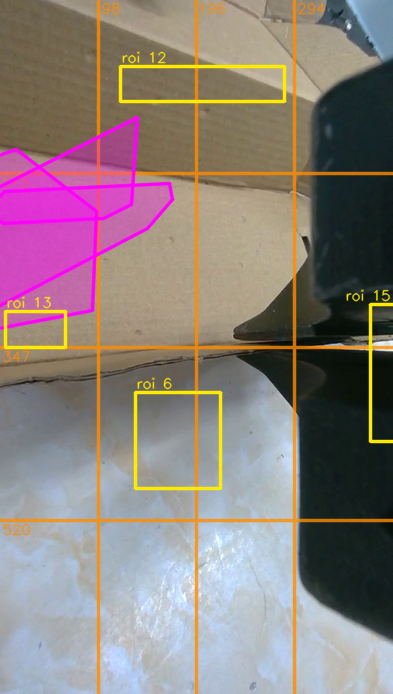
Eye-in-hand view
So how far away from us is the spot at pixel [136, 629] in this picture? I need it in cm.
10.9 cm
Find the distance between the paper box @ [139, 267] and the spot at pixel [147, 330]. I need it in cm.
2.9 cm
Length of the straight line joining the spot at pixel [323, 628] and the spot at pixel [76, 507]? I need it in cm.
11.0 cm
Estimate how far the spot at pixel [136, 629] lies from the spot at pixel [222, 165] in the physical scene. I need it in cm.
20.7 cm
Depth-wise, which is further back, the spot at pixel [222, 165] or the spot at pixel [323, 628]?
the spot at pixel [222, 165]
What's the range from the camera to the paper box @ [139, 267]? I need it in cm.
15.1 cm
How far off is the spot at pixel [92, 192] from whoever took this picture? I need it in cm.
15.4 cm
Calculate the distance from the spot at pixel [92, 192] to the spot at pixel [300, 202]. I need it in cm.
13.7 cm
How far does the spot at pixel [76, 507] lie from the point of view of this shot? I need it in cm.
11.2 cm
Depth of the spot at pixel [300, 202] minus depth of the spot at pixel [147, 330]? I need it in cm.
8.5 cm
